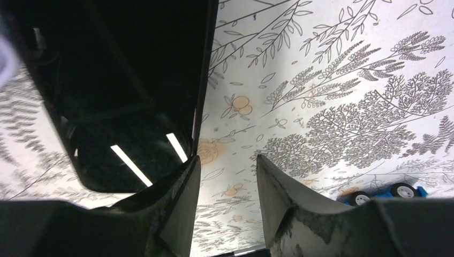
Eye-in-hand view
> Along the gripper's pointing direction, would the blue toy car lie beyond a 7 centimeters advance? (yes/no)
no
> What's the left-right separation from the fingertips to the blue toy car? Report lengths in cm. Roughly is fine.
20 to the right
